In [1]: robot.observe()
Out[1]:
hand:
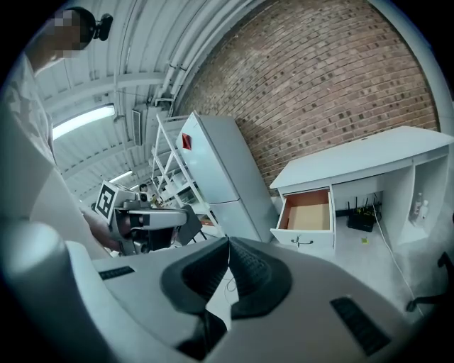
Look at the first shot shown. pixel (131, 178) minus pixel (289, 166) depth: 292.8 cm.
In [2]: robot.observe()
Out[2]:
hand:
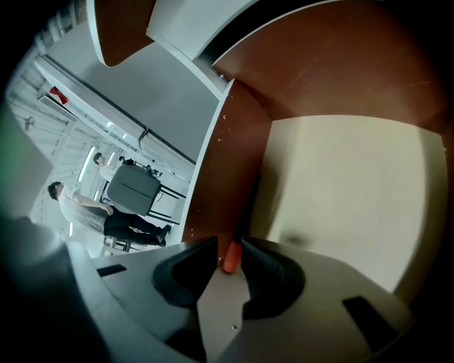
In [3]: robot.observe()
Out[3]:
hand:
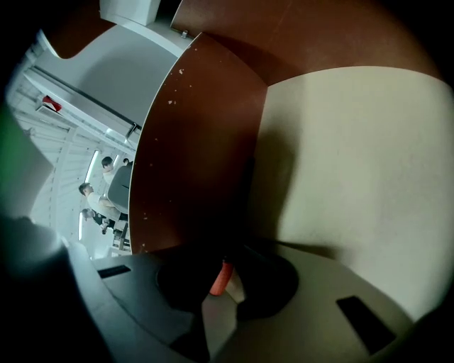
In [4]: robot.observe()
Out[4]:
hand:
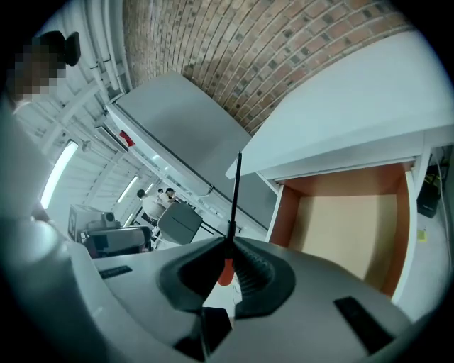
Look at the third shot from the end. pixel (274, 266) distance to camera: 5.7 cm.
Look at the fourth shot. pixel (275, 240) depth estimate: 25.4 cm.
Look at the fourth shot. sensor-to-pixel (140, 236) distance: 11.6 cm.
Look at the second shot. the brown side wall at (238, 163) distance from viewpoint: 13.2 cm.
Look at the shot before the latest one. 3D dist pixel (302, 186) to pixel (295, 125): 5.1 cm.
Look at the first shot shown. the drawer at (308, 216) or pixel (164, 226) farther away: The drawer at (308, 216).
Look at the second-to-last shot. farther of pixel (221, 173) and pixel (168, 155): Pixel (221, 173).
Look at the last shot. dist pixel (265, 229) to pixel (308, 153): 77.9 cm.
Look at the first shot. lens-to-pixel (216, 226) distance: 134.3 cm.
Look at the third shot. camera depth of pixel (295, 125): 7.4 cm.
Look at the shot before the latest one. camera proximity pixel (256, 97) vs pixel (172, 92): Pixel (172, 92).
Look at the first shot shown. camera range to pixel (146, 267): 4.2 cm.
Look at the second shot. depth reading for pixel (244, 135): 13.0 cm.
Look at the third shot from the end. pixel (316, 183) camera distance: 10.3 cm.
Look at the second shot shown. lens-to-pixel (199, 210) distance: 11.1 cm.
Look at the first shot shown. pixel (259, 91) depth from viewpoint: 90.9 cm.
